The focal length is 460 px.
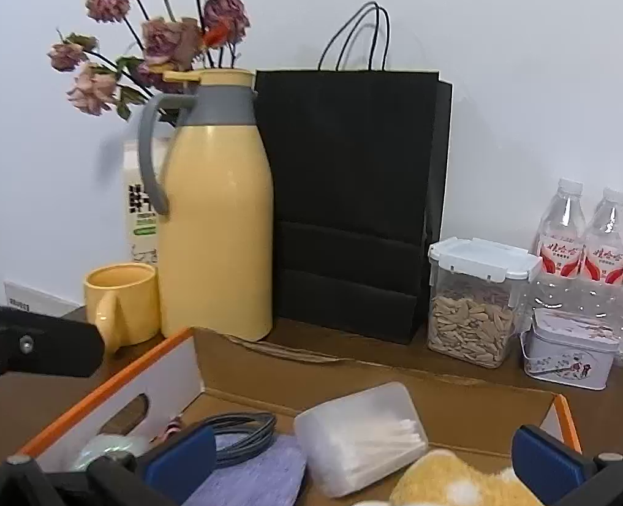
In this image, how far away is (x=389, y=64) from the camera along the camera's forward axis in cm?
59.9

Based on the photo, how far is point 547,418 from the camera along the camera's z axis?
0.305 meters

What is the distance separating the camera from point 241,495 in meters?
0.244

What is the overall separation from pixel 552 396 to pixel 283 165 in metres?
0.422

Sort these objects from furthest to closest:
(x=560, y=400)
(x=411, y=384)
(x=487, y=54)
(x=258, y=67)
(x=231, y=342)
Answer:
(x=258, y=67) > (x=487, y=54) > (x=231, y=342) > (x=411, y=384) > (x=560, y=400)

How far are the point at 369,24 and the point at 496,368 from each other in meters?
0.496

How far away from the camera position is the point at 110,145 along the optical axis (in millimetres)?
857

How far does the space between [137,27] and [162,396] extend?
73.1 centimetres

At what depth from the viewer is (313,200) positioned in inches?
22.57

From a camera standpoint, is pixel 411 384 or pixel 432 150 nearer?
pixel 411 384

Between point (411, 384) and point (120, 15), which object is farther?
point (120, 15)

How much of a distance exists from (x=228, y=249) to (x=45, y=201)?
782 millimetres

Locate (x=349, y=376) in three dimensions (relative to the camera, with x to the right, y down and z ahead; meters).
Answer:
(0.030, 0.100, 0.359)

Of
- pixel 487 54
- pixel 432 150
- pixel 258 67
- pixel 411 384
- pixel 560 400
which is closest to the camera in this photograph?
pixel 560 400

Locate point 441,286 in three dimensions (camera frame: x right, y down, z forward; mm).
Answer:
(148, 37, 503)

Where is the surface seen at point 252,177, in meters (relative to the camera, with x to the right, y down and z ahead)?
(-0.064, -0.082, 0.486)

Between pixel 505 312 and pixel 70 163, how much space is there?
936 mm

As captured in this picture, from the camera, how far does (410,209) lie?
51.1 cm

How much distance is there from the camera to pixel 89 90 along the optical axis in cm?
53.3

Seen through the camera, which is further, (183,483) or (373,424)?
(373,424)

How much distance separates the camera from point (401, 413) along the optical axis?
31.4 centimetres

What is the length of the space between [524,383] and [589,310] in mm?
142

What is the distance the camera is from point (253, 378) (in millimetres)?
397
